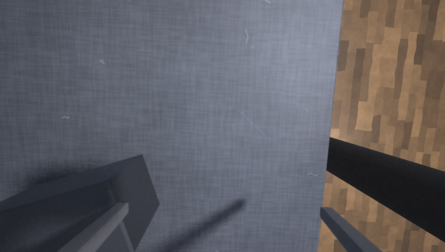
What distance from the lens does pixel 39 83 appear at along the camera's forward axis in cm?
14.1

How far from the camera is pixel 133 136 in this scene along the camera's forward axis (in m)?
0.148

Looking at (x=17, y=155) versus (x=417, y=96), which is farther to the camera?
(x=417, y=96)

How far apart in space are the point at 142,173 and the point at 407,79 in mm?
1239

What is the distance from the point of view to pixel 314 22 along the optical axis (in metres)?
0.144

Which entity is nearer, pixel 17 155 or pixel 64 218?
pixel 64 218

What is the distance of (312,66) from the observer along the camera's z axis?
14.8 centimetres

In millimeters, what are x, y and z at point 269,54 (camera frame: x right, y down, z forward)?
(33, -50, 146)

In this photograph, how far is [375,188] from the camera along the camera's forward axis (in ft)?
1.185

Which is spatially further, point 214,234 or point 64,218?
point 214,234

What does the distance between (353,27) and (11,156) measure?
1.152 m

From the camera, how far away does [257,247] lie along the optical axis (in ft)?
0.532

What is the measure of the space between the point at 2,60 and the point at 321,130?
22.5cm

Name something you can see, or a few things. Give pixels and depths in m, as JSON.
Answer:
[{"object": "block", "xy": [78, 207], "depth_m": 0.099}]

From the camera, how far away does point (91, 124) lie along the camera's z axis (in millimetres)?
146

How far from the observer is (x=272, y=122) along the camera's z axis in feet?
0.497

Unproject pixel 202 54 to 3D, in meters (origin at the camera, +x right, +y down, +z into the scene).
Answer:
(-0.014, -0.049, 0.144)

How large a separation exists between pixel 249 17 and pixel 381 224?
1.302m
